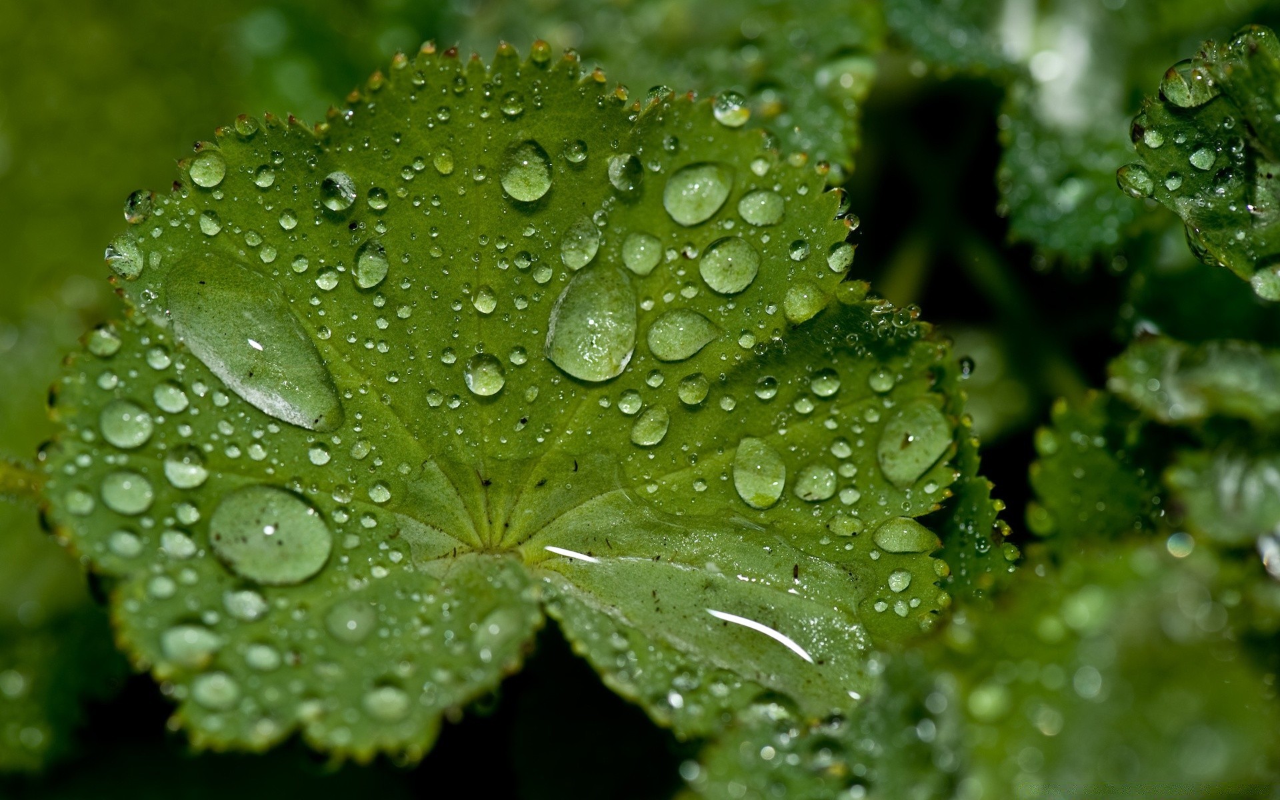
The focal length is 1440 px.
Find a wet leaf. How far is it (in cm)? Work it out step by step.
Pixel: (501, 415)
Edges: (59, 415), (955, 415)
Size in the image = 955 − 59 = 896 px
Actual size ≈ 5.6 cm
Depth = focal length × actual size ÷ size in the image = 1440 × 5.6 ÷ 896 = 9.0 cm
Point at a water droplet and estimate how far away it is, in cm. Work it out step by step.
Pixel: (253, 342)
Edges: (177, 268), (337, 427)
Size in the image = √((337 − 177)² + (427 − 268)²) = 226 px
Actual size ≈ 1.4 cm
Depth = focal length × actual size ÷ size in the image = 1440 × 1.4 ÷ 226 = 8.9 cm
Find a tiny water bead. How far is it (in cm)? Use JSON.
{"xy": [269, 535], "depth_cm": 8.6}
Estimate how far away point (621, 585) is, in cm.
9.1
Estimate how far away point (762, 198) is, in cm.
9.1
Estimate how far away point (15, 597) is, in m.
0.117
